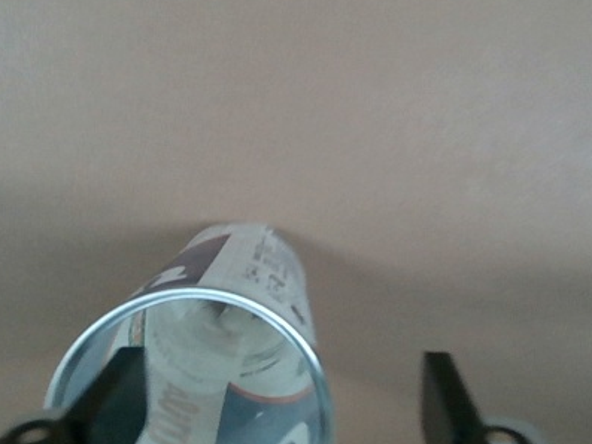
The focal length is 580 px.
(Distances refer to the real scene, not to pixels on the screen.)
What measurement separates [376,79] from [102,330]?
9.32 inches

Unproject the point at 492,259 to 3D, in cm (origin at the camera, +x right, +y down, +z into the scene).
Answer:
(12.6, 2.4, 36.7)

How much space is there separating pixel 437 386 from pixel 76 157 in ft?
0.92

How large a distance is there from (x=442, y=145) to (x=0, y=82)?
27.0 centimetres

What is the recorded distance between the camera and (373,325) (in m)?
0.37

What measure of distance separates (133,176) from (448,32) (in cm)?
21.4

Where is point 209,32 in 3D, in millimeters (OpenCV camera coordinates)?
(-53, -116, 346)

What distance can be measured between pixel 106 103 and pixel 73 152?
0.04 meters

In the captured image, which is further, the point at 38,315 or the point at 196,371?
the point at 38,315

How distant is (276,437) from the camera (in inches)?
8.61

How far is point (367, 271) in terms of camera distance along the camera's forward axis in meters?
0.36

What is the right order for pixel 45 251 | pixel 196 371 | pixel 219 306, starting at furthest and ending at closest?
pixel 45 251
pixel 219 306
pixel 196 371

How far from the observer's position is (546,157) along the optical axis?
362 mm

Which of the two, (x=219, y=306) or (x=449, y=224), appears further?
(x=449, y=224)

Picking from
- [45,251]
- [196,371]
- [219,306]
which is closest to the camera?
[196,371]

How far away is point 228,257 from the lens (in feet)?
0.76

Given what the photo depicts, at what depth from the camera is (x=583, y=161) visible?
363mm

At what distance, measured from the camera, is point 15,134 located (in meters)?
0.35

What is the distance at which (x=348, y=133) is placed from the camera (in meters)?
0.36

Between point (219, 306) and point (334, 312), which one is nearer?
point (219, 306)

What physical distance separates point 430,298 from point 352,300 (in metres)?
0.05

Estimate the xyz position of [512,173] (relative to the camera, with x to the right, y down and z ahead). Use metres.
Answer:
(0.138, -0.031, 0.362)

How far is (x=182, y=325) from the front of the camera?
296mm
